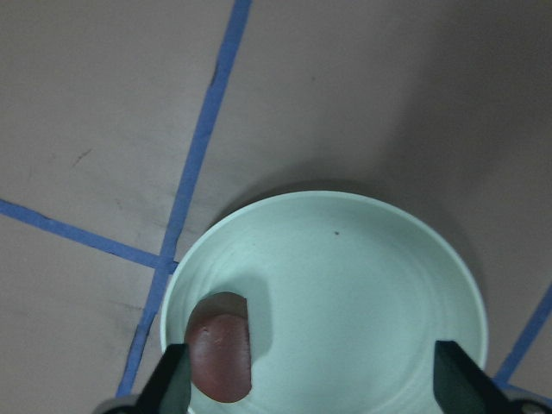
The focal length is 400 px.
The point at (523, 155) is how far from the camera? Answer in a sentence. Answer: The point at (523, 155) appears at a camera distance of 22.1 cm.
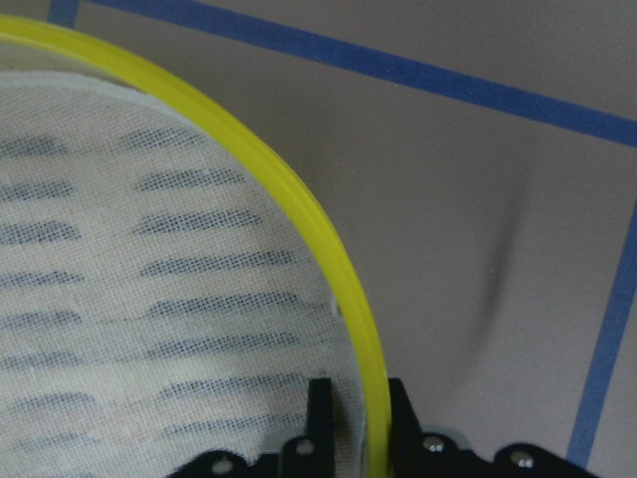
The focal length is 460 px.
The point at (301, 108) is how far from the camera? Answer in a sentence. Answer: The point at (301, 108) appears at a camera distance of 17.1 cm.
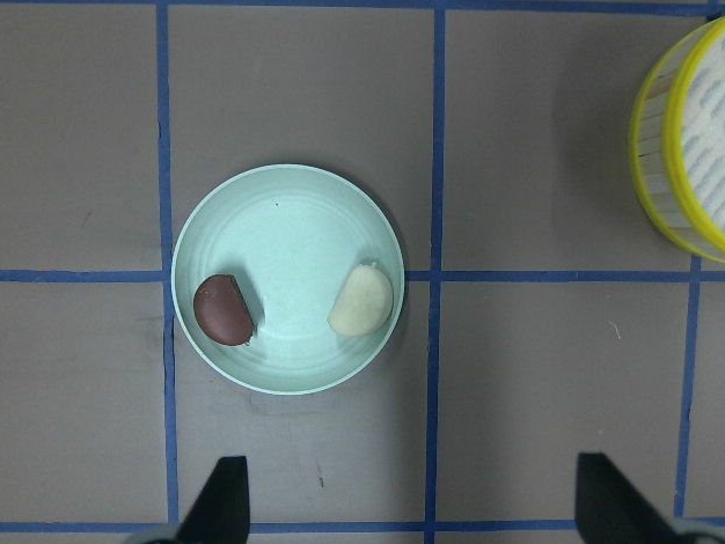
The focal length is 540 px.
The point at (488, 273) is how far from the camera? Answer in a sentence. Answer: The point at (488, 273) appears at a camera distance of 49.1 cm.
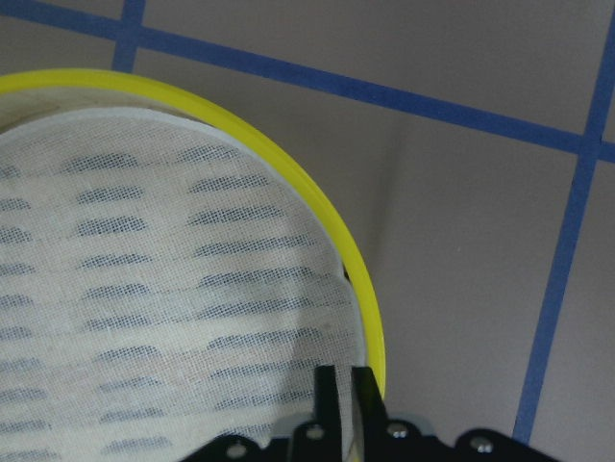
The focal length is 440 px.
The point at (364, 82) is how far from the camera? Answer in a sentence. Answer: The point at (364, 82) appears at a camera distance of 21.2 cm.
